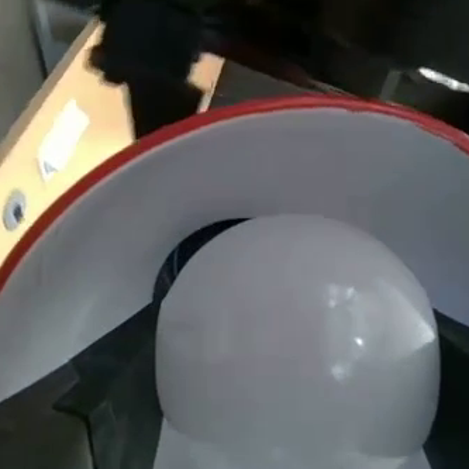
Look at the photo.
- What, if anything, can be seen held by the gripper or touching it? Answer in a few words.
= Unclear from this view
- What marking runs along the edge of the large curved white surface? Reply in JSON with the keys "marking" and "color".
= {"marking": "stripe along the rim", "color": "red"}
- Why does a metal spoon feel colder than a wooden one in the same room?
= Metal conducts heat away from your hand faster than wood does.
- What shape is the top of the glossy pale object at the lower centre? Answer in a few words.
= Rounded, like a dome
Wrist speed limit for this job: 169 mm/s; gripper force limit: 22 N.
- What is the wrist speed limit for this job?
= The wrist speed limit is 169 mm/s.
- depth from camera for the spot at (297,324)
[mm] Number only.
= 76
